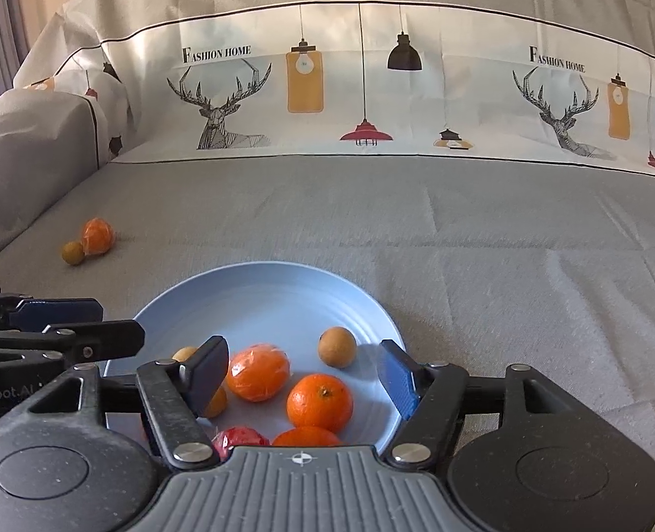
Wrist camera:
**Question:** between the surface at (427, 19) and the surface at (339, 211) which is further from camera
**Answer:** Of the surface at (427, 19) and the surface at (339, 211), the more remote from the camera is the surface at (427, 19).

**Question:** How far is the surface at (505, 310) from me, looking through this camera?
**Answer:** The surface at (505, 310) appears at a camera distance of 28.2 centimetres.

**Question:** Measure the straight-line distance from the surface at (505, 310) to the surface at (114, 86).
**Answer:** The surface at (505, 310) and the surface at (114, 86) are 68.4 centimetres apart.

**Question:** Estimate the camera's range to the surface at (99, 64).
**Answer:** In camera coordinates, the surface at (99, 64) has a depth of 53.1 centimetres.

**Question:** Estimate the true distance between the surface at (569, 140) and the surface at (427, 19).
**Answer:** As the crow flies, the surface at (569, 140) to the surface at (427, 19) is 32.3 centimetres.

